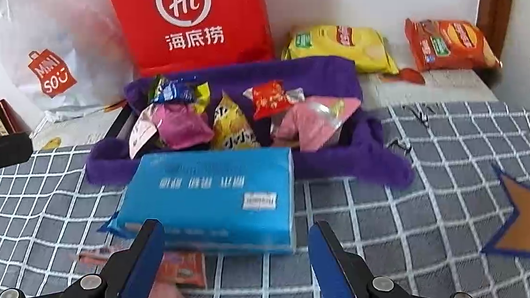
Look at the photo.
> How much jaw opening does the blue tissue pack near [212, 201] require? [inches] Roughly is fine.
roughly 4 inches
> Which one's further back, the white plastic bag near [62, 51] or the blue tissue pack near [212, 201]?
The white plastic bag is the farther one.
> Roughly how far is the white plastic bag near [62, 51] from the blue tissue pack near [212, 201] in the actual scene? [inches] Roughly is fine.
It's about 15 inches.
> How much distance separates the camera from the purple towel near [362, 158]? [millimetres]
It's 268 millimetres away.
